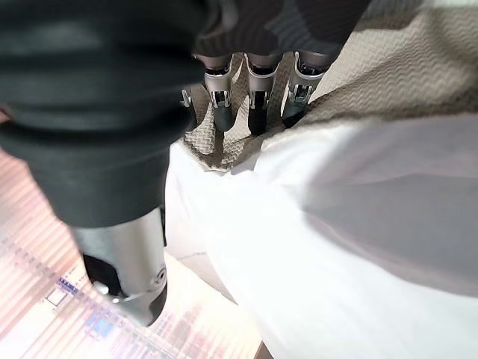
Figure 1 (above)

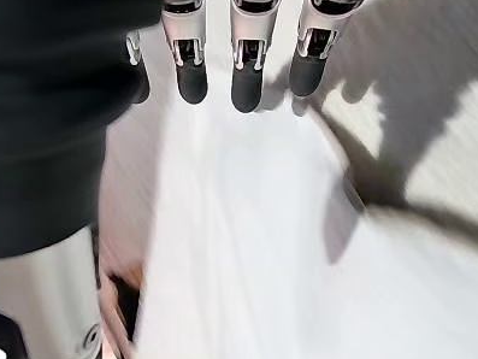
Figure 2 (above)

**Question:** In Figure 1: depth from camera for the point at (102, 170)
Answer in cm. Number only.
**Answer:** 5.3

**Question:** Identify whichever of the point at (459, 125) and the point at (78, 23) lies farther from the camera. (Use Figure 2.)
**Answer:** point at (459, 125)

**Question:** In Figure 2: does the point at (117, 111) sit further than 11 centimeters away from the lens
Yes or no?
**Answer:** no

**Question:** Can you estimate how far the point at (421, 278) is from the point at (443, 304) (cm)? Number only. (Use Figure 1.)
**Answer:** 2.4

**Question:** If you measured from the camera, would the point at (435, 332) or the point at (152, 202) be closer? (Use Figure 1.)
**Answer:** point at (152, 202)

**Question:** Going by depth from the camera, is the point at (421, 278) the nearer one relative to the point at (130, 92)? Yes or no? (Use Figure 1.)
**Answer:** no

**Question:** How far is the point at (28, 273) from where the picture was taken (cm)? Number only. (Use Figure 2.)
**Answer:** 6.0

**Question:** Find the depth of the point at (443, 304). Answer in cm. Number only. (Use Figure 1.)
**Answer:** 15.0

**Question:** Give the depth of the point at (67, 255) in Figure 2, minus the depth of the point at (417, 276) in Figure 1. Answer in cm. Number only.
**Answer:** -8.7

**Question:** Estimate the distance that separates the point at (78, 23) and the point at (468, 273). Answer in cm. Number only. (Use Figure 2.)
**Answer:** 16.0

